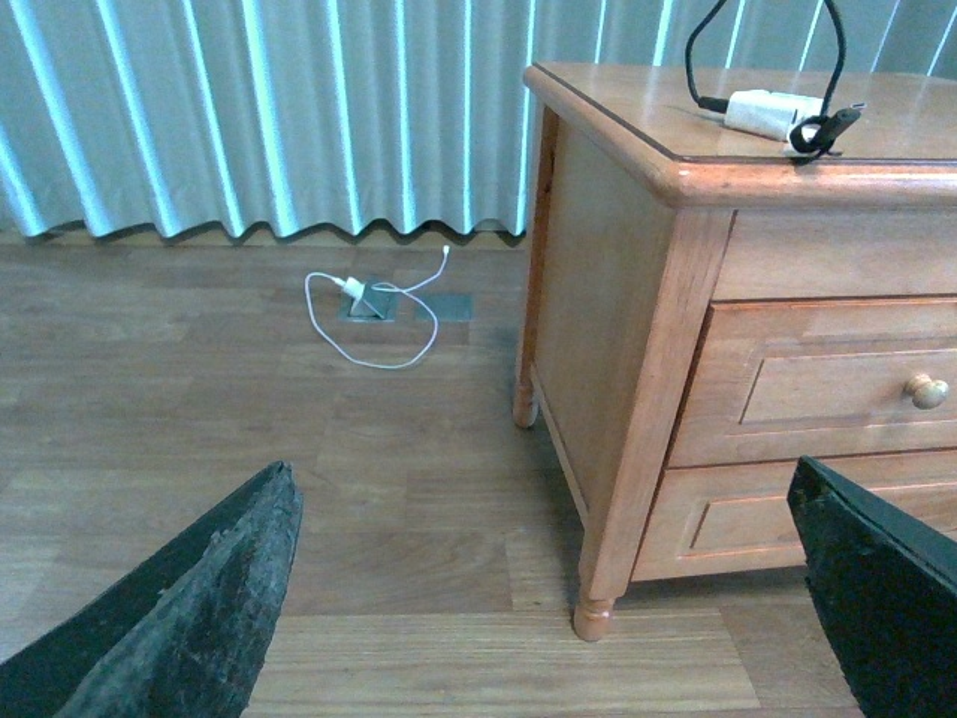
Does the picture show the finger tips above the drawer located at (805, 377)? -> no
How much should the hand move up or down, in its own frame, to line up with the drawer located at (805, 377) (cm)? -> down: 16 centimetres
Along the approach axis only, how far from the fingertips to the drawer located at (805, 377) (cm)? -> 31 centimetres
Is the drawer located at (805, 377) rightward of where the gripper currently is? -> yes
